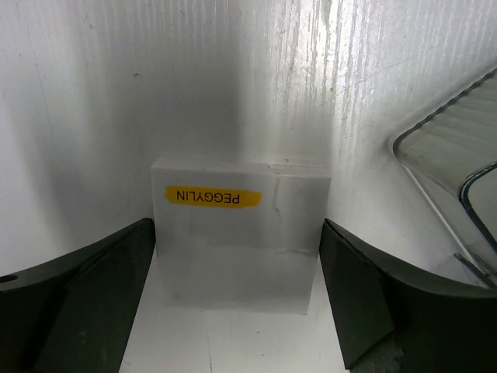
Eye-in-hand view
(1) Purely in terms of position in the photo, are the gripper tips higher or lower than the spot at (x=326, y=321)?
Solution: Higher.
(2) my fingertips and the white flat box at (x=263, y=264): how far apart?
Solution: Roughly 2.3 cm.
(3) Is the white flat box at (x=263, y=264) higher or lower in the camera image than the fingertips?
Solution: Lower.
